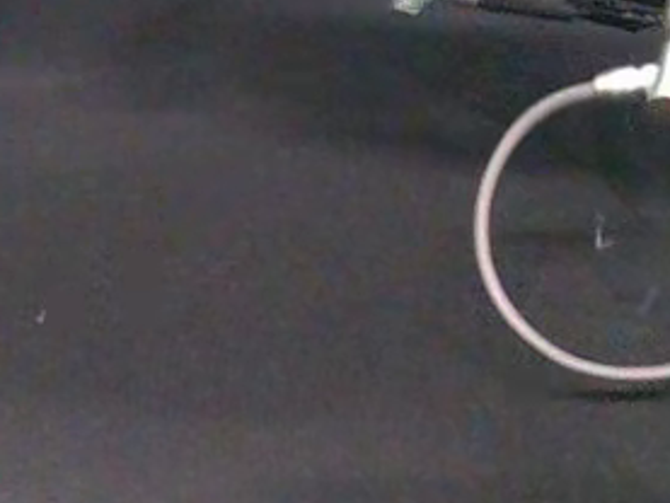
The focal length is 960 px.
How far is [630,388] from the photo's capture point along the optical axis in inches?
10.43

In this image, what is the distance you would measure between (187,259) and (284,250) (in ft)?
0.096

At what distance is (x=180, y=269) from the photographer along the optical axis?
11.22 inches

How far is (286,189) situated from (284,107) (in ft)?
0.122

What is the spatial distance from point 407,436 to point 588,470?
4.7cm

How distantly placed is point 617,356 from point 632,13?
0.099 metres

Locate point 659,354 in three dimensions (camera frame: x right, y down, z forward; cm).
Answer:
(8.9, 2.9, 27.2)

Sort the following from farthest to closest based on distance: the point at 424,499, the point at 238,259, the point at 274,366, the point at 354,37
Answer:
1. the point at 354,37
2. the point at 238,259
3. the point at 274,366
4. the point at 424,499

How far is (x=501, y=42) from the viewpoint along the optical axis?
1.155ft

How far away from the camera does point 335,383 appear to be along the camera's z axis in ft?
0.860

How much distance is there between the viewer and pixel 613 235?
29.8cm

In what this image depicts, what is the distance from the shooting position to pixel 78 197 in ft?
0.992

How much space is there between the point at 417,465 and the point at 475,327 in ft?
0.156

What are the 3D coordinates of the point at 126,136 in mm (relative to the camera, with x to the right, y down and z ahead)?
(-70, -38, 320)

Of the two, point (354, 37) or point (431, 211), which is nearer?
point (431, 211)

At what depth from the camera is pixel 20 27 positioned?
1.160ft

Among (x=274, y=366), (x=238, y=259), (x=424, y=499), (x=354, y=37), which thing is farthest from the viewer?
(x=354, y=37)

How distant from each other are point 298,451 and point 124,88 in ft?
0.503

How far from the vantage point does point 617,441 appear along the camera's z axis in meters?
0.254

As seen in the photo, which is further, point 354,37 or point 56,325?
point 354,37

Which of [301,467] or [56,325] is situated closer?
[301,467]

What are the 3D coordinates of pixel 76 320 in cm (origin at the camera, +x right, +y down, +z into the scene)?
(-7.5, 2.0, 27.2)

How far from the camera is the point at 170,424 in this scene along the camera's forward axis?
0.825 ft
